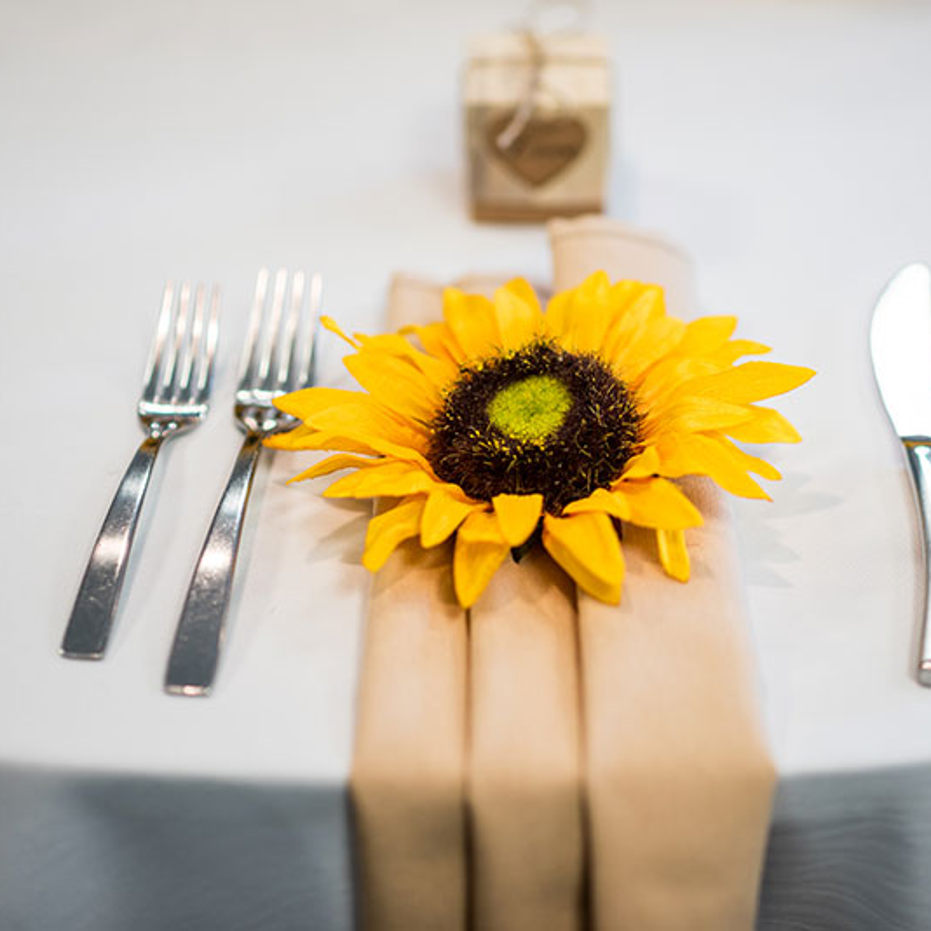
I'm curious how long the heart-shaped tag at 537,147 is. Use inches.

1.8

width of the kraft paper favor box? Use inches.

2.6

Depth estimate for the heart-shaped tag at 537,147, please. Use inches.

23.5

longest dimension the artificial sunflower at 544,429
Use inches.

7.1

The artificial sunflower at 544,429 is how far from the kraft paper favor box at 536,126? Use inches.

8.6

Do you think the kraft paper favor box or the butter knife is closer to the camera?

butter knife

